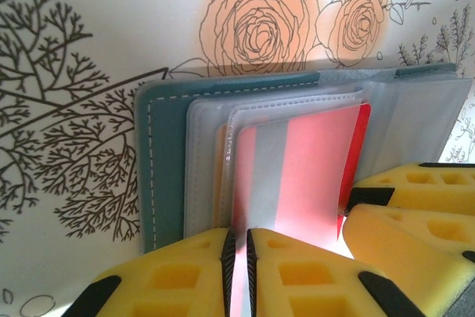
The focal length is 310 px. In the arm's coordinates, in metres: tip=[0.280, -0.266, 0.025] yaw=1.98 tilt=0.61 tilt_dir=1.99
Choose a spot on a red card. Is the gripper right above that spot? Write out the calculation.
Red card: pixel (317, 167)
Going straight down, the gripper lands at: (239, 240)
Gap right in the picture: about 0.030 m
Gap up in the picture: about 0.016 m
Picture right, in the arm's axes = (cos(yaw), sin(yaw)) = (cos(1.98), sin(1.98)) = (-0.398, 0.917)
Picture up, in the arm's axes = (-sin(yaw), cos(yaw)) = (-0.917, -0.398)
Move = gap right * picture right + gap up * picture up = 0.030 * (-0.398, 0.917) + 0.016 * (-0.917, -0.398) = (-0.027, 0.021) m
Goal = tip + move = (0.280, -0.266) + (-0.027, 0.021) = (0.253, -0.245) m
Length of the move = sqrt((-0.027)^2 + 0.021^2) = 0.034 m
Lined up (within 0.02 m)? 0.034 >= 0.02, so no
